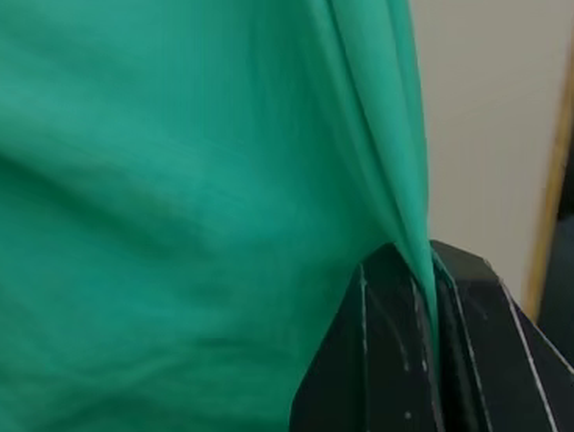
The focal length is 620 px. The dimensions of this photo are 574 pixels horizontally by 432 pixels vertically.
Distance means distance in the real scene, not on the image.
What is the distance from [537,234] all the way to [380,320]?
13.6 centimetres

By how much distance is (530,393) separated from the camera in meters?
0.06

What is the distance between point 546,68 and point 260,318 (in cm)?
16.5

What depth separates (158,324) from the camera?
0.330ft

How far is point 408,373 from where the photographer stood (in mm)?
63

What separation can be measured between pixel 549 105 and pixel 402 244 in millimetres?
156

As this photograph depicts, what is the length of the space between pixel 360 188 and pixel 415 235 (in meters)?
0.01

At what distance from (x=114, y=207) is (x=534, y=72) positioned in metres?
0.17

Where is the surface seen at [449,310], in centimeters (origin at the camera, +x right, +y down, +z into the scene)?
(1.9, 1.1, 7.1)

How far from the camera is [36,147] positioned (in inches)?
4.33

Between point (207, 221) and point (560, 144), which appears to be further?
point (560, 144)

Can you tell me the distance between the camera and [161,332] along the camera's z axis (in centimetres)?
10.0

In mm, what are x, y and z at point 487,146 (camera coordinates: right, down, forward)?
(66, -23, 195)

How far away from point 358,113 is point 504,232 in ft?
0.40

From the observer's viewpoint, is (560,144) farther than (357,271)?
Yes

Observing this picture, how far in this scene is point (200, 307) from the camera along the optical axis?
100mm

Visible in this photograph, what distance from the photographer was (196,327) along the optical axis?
0.10 m

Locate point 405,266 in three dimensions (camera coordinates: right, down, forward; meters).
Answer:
(0.015, 0.006, 0.076)

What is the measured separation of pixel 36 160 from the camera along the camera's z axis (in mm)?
110

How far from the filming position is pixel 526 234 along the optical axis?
7.33 inches
